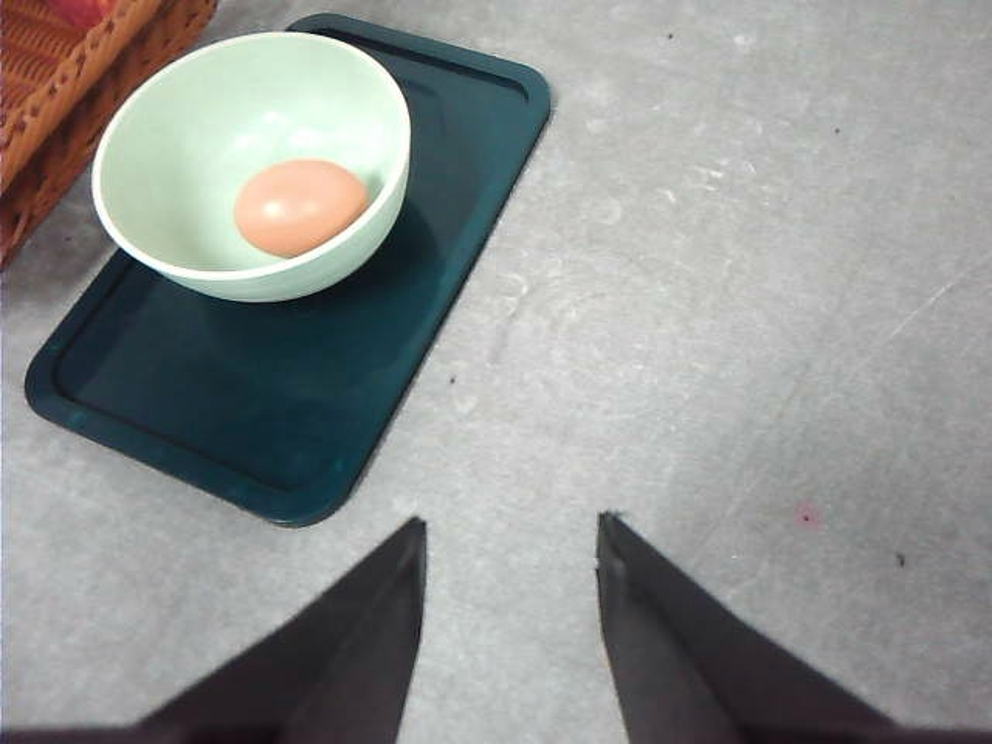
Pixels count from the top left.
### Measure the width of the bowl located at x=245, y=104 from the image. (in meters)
It measures about 0.13 meters.

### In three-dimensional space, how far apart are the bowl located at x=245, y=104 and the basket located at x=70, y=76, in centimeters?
roughly 7 centimeters

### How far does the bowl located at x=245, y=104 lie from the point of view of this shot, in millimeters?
Around 335 millimeters.

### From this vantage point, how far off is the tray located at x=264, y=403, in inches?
12 inches.

